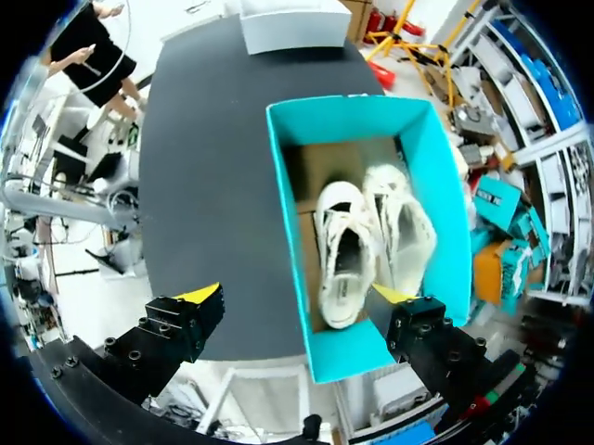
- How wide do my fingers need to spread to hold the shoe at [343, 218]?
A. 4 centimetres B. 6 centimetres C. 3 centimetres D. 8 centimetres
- D.
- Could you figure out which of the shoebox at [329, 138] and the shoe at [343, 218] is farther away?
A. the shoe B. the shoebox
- B.
